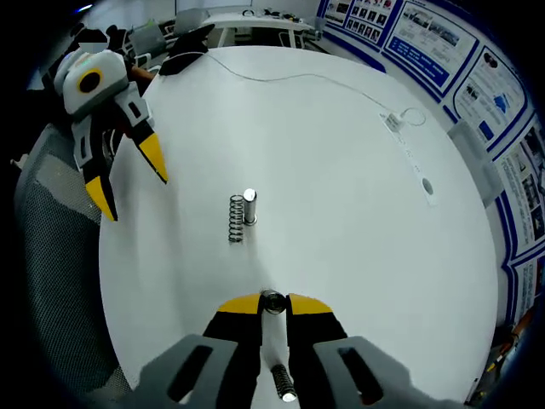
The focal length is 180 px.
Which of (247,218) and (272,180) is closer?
(247,218)

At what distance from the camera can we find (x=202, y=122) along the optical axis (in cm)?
25.6

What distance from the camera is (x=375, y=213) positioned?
0.762 ft

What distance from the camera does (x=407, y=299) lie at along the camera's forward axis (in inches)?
7.33

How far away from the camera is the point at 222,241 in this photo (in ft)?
0.62

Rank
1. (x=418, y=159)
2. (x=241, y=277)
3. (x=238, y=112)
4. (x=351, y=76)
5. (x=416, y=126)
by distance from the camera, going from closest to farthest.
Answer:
(x=241, y=277) → (x=238, y=112) → (x=418, y=159) → (x=416, y=126) → (x=351, y=76)

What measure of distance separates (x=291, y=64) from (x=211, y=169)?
0.45m

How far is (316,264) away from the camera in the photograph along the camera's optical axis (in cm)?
19.2

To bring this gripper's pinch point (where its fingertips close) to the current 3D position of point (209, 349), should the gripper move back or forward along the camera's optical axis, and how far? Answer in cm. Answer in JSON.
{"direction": "back", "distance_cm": 7.8}

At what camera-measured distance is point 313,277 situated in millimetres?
186

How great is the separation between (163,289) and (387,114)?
0.60 m

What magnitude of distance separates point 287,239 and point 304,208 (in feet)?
0.15

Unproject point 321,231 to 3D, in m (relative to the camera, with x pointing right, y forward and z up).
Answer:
(0.055, 0.209, -0.024)

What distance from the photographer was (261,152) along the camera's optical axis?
0.797 feet

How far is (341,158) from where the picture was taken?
0.861 ft

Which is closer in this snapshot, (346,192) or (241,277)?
(241,277)

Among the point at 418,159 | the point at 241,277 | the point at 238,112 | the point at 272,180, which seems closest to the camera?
the point at 241,277

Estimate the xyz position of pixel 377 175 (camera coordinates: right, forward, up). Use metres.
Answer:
(0.171, 0.263, 0.058)

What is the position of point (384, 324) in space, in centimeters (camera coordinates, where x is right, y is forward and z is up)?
(14.3, 17.0, -14.9)

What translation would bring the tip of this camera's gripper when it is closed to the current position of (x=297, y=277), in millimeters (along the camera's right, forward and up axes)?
(20, 59, -10)

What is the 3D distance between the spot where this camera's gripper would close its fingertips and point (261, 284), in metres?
0.06

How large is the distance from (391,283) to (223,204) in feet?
0.80

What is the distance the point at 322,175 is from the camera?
24.3 cm

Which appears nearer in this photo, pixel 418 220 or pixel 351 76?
pixel 418 220

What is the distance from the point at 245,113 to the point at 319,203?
0.646 feet

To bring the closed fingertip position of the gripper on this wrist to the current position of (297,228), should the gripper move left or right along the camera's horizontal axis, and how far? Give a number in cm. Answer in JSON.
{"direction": "right", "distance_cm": 2.1}

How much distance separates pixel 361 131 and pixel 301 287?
1.008 ft
